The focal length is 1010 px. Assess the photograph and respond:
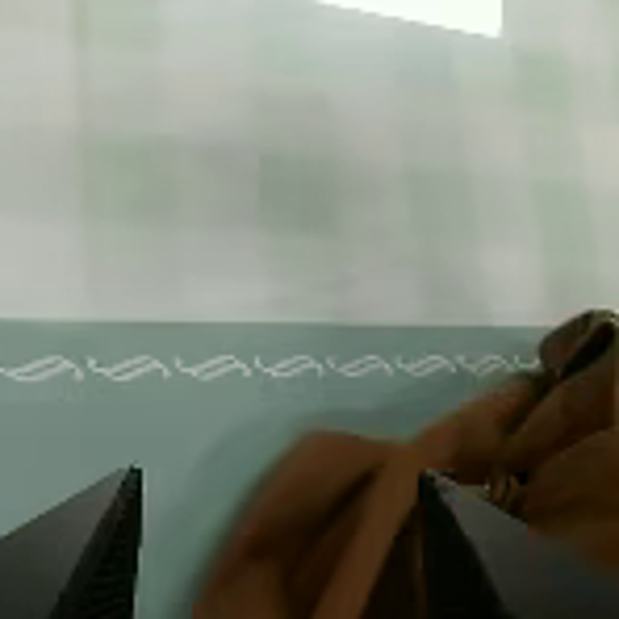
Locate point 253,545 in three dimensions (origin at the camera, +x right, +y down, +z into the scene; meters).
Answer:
(-0.021, 0.090, 0.377)

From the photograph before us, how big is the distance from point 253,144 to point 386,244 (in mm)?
75

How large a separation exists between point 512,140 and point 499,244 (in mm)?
59

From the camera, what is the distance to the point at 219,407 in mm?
392

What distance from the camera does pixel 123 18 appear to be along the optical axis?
41.5 cm

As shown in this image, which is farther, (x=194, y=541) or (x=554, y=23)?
(x=554, y=23)

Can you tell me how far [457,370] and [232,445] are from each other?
4.78 inches

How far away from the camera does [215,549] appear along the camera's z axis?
0.38 m

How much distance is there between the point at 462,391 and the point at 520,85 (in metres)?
0.17

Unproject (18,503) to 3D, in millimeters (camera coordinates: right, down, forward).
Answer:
(-100, 67, 343)

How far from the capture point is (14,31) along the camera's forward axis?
0.39 m

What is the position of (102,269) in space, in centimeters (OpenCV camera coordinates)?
(-7.9, -1.5, 38.2)

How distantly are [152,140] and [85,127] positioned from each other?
0.03 metres

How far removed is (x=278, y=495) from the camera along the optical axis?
15.29 inches

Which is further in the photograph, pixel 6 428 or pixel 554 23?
pixel 554 23

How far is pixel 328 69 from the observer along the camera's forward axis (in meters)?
0.46

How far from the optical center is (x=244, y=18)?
0.45 meters

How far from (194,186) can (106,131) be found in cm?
4.1

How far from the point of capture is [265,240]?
0.42 m

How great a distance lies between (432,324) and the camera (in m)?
0.46
